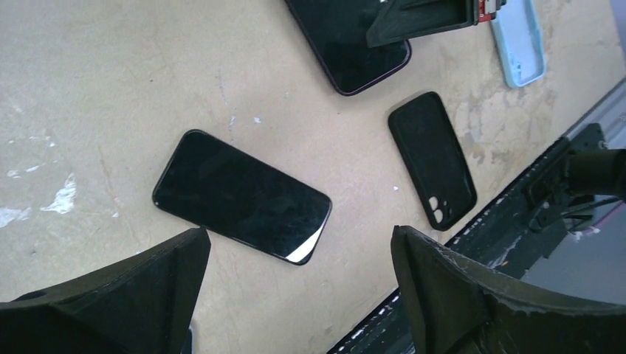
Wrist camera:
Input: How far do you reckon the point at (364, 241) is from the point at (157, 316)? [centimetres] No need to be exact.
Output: About 25 centimetres, straight-line.
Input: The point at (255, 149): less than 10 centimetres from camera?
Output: No.
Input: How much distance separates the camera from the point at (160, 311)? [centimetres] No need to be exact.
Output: It's roughly 10 centimetres from the lens.
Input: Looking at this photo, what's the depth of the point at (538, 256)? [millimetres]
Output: Looks like 439 millimetres.
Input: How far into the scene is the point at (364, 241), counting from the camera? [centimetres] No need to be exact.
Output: Estimated at 33 centimetres.
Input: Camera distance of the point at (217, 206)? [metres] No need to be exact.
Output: Approximately 0.26 metres.
